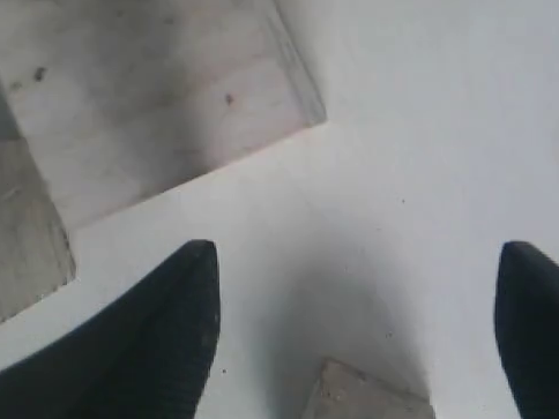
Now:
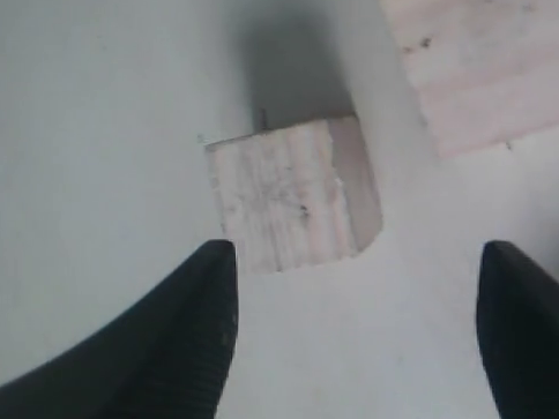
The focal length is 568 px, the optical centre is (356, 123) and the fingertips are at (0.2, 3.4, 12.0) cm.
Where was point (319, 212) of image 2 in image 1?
out of view
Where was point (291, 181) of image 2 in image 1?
out of view
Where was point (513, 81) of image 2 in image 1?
[157, 117]
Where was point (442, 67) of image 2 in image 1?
[62, 107]
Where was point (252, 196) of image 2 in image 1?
out of view
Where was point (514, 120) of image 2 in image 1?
[162, 169]
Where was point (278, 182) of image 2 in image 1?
out of view
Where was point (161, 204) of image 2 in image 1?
out of view
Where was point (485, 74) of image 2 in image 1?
[120, 111]
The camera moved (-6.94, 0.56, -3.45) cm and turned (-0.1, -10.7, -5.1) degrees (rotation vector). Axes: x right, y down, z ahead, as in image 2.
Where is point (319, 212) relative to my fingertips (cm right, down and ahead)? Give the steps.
Same point in image 1: out of view, so can't triangulate
Depth by eye ≈ 19.9 cm
Right of the camera = (x − centre x) × depth / focal length = (319 − 356) × 19.9 / 568 = -1.3 cm
Down from the camera = (y − centre y) × depth / focal length = (212 − 123) × 19.9 / 568 = 3.1 cm
Offset = (right, down, depth) − fingertips = (-1.3, 3.1, 19.9) − (0.2, 3.4, 12.0) = (-1.5, -0.3, 7.9) cm
Would closing now pinch that exact spot? no
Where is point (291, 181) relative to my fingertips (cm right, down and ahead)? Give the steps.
Same point in image 1: out of view, so can't triangulate
Depth by eye ≈ 20.1 cm
Right of the camera = (x − centre x) × depth / focal length = (291 − 356) × 20.1 / 568 = -2.3 cm
Down from the camera = (y − centre y) × depth / focal length = (181 − 123) × 20.1 / 568 = 2.1 cm
Offset = (right, down, depth) − fingertips = (-2.3, 2.1, 20.1) − (0.2, 3.4, 12.0) = (-2.5, -1.3, 8.1) cm
Would closing now pinch that exact spot? no
